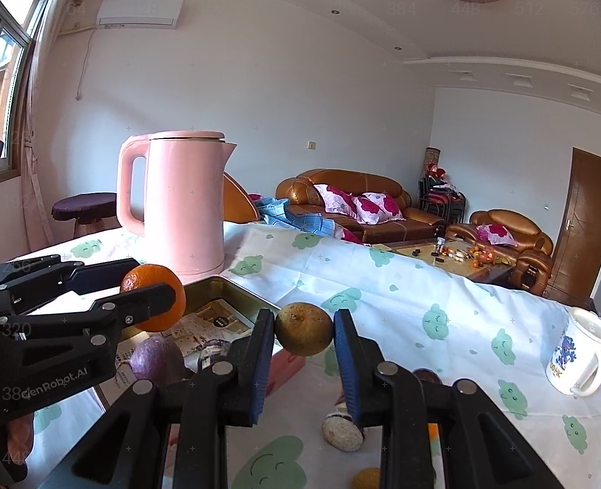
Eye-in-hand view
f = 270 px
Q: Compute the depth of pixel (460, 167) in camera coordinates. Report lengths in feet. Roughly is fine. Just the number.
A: 12
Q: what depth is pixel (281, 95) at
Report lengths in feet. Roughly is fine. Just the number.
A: 8
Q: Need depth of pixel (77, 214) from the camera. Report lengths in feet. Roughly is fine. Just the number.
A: 4
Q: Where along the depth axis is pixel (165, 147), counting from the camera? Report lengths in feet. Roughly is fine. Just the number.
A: 1
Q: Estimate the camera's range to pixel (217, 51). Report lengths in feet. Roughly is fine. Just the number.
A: 7
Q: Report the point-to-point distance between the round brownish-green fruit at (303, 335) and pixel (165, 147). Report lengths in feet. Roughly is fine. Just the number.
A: 1
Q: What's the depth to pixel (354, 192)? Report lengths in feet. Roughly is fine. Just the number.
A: 10
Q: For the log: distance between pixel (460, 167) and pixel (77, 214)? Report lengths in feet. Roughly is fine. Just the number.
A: 16
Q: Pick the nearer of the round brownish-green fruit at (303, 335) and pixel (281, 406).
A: round brownish-green fruit at (303, 335)
